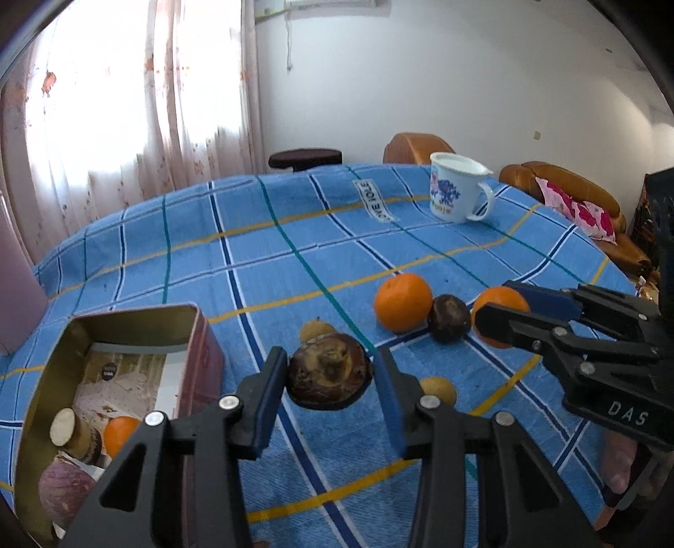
> Which lies at the greater depth: point (399, 299) or point (452, 268)?
point (452, 268)
> Which lies at the greater depth: point (279, 100) or point (330, 349)?
point (279, 100)
> From this vantage point, how far off is point (511, 125) (feet)? Round it. Spell it out.
six feet
> Calculate the distance from point (348, 149) to point (452, 268). Give it in feet. Round it. Spell it out.
eight feet
> What distance is point (348, 149) from the camera at (feet)? Round it. Spell it out.
seven feet
